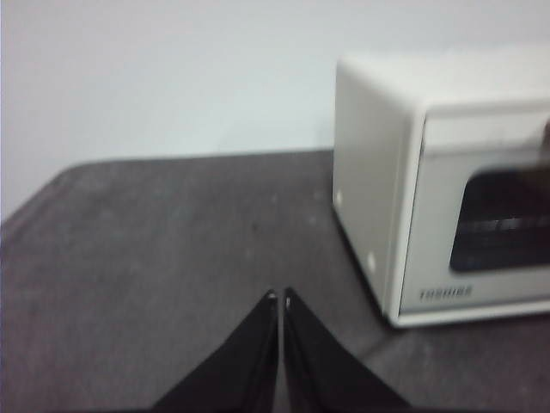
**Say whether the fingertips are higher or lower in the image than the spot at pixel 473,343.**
Higher

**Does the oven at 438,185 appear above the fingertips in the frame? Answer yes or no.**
Yes

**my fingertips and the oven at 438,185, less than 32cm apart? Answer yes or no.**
Yes

